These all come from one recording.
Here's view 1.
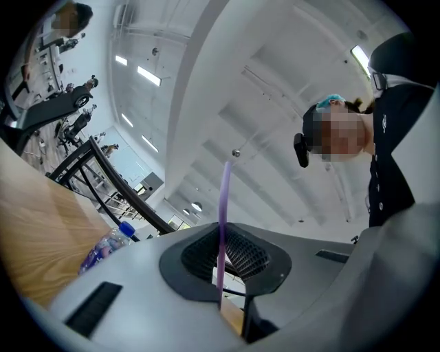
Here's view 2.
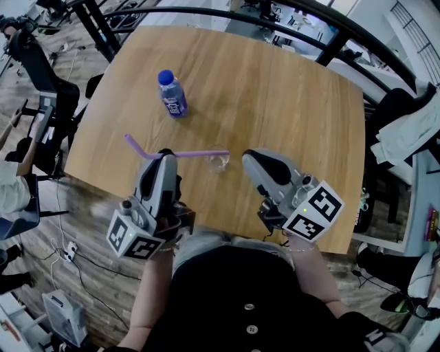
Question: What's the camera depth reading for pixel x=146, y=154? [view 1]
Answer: 497 centimetres

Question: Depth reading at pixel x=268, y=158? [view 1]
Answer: 287 centimetres

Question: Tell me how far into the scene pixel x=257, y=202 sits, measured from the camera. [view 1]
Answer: 447 centimetres

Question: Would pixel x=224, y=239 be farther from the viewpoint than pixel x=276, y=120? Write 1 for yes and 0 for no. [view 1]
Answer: 0

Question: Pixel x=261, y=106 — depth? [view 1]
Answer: 201 centimetres

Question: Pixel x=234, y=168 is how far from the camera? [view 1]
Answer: 383 centimetres

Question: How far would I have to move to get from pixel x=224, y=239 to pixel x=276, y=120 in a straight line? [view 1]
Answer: 269 centimetres

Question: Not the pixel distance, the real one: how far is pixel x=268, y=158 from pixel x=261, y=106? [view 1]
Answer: 146 centimetres

